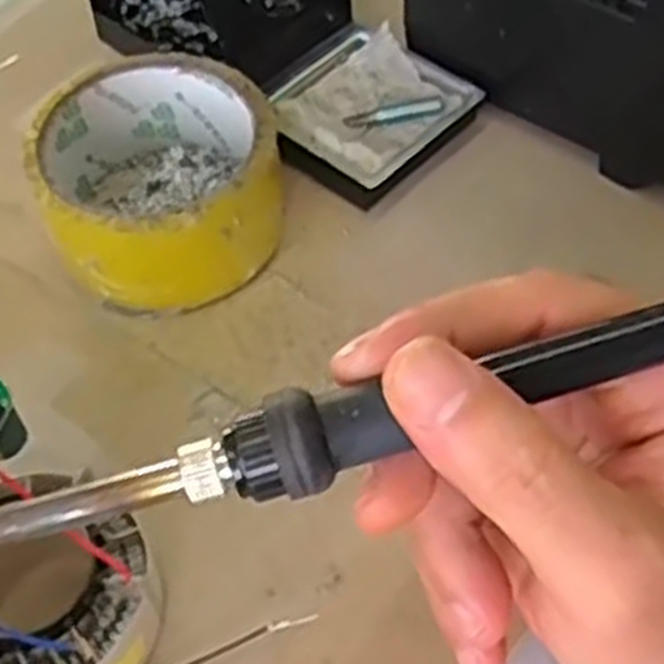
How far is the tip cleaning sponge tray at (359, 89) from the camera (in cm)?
40.9
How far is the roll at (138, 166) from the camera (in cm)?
37.4
